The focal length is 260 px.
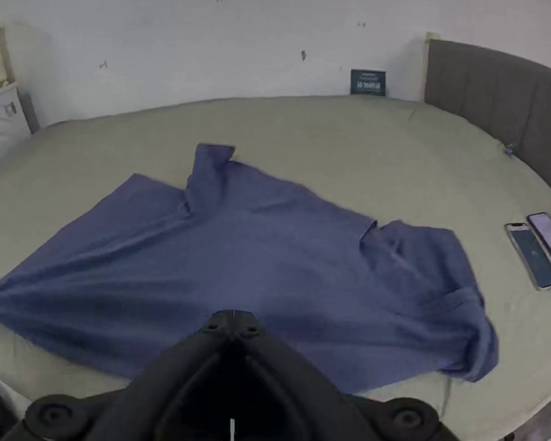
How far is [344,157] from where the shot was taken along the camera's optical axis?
545 millimetres

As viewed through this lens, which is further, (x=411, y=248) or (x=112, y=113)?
(x=112, y=113)

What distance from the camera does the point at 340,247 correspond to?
12.60 inches

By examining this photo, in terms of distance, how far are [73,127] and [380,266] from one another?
1.35m

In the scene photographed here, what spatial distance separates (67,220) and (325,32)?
45.71 inches

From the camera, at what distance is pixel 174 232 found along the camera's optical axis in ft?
1.11

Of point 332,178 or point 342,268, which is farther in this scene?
point 332,178

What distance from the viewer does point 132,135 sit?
2.369ft

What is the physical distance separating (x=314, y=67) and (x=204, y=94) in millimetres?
523

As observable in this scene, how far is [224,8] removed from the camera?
0.82 metres

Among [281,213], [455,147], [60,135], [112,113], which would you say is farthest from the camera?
[112,113]

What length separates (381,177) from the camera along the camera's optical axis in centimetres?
47.5

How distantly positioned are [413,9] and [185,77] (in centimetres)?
113.9

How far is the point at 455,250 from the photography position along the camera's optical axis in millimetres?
300

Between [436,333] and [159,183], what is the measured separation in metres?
0.50

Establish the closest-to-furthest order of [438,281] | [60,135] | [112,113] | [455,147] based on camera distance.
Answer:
[438,281]
[455,147]
[60,135]
[112,113]

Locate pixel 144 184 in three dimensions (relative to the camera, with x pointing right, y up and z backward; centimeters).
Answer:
(-25.5, 6.9, -45.2)

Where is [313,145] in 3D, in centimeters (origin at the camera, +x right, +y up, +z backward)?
(9.4, 17.8, -59.5)

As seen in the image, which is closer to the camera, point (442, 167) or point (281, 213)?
point (281, 213)

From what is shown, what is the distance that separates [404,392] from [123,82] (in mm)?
1439

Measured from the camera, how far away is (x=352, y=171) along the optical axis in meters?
0.50

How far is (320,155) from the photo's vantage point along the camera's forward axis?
0.56m

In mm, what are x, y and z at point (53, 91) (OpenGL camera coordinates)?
(-1241, 730, -936)
